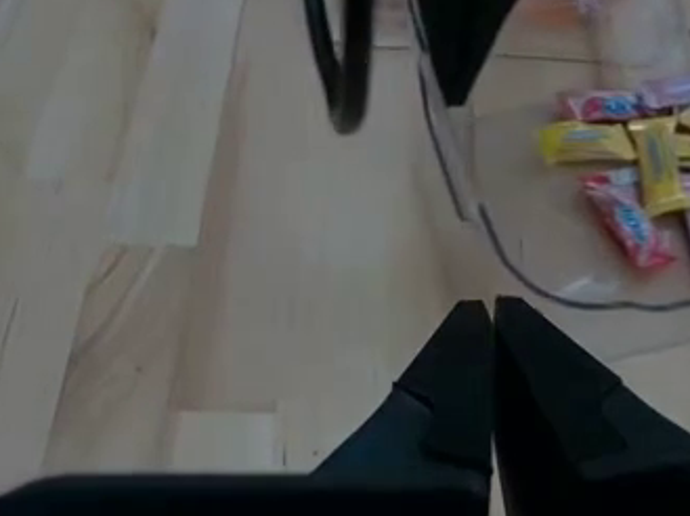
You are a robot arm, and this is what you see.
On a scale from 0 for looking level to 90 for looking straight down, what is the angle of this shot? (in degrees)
64
